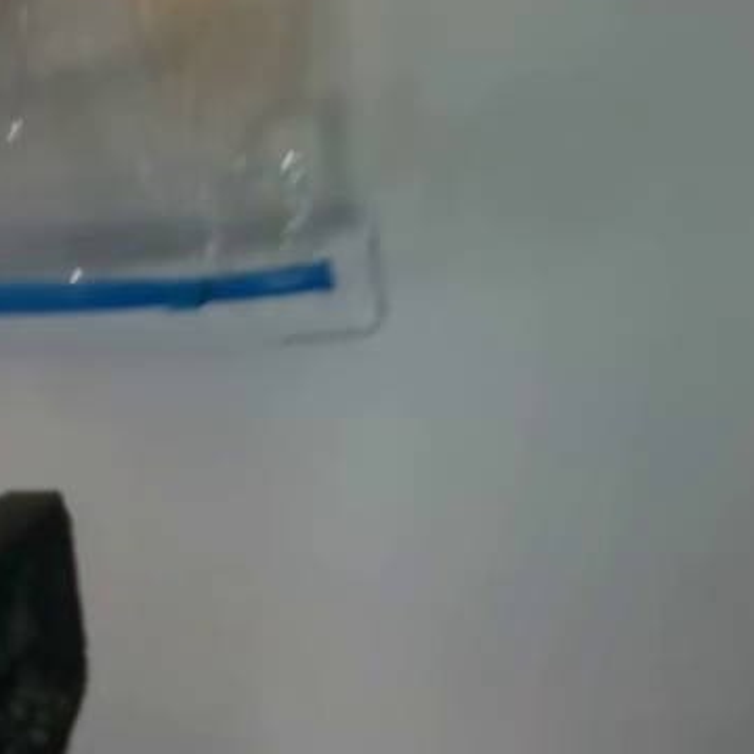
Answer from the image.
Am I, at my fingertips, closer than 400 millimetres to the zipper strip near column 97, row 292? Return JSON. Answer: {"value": true}
